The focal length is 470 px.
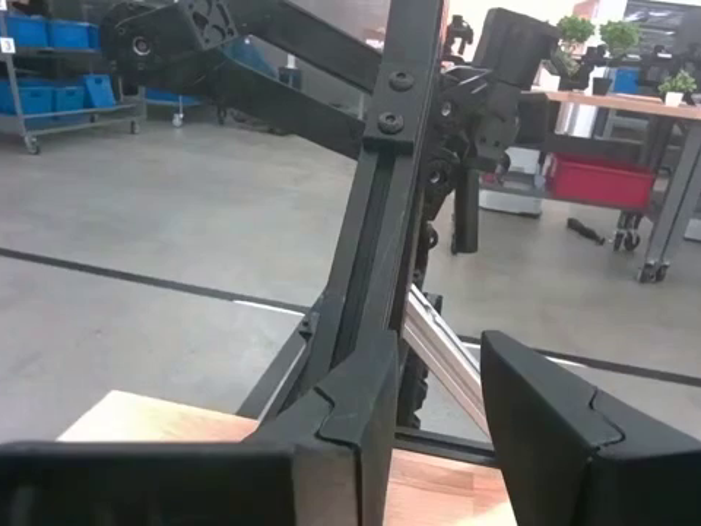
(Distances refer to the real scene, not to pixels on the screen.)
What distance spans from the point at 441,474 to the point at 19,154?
5.012 metres

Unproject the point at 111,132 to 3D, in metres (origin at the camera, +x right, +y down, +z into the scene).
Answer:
(-2.592, -1.430, 5.419)

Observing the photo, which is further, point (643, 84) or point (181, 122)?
point (181, 122)

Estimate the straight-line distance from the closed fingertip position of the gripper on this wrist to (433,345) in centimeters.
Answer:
16.2

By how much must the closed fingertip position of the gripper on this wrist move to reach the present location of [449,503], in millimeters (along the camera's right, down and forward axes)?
(37, 120, 160)

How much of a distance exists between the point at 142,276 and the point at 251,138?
348.2cm

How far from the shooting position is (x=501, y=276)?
265.4 centimetres

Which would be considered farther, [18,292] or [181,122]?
[181,122]

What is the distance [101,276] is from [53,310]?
32.5cm

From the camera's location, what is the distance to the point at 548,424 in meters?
0.068

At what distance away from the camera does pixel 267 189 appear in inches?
152.72

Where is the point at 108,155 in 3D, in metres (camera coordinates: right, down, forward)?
(-2.168, -0.970, 4.481)

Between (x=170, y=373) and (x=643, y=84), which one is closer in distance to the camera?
(x=170, y=373)

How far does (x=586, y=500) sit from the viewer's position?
5.7 cm

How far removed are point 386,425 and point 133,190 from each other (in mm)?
3898

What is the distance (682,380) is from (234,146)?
4.622 metres

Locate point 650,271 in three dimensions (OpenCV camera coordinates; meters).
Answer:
(1.831, 0.049, 2.716)

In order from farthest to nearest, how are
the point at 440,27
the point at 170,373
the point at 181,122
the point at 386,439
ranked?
the point at 181,122
the point at 170,373
the point at 440,27
the point at 386,439

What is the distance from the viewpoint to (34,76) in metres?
4.118

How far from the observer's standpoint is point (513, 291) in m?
2.503

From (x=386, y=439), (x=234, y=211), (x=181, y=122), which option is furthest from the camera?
(x=181, y=122)

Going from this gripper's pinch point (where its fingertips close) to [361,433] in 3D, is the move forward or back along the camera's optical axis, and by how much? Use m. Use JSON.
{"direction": "back", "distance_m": 0.047}

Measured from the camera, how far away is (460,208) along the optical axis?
0.454 meters

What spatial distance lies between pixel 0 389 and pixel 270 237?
62.72 inches

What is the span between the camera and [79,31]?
4.133m

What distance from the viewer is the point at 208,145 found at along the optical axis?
17.071 feet

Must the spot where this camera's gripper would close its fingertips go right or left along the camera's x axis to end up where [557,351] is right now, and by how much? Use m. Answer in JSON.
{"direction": "right", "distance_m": 0.882}
